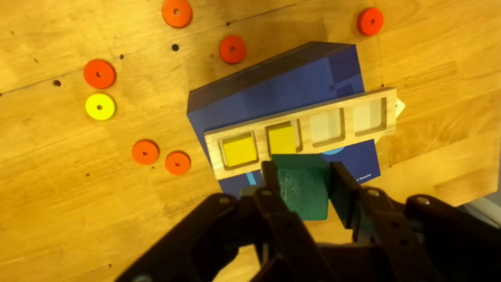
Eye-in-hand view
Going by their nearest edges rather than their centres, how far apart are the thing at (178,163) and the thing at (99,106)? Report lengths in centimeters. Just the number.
9.4
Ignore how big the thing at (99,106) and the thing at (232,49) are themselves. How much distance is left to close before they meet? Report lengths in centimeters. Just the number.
15.4
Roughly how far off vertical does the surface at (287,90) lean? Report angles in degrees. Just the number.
90
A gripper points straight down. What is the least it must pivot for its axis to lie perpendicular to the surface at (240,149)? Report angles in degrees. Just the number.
2
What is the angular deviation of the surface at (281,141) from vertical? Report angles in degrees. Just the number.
88
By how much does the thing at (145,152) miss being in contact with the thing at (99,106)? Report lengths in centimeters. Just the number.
5.0
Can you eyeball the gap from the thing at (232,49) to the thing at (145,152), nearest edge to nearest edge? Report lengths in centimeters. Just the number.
15.5
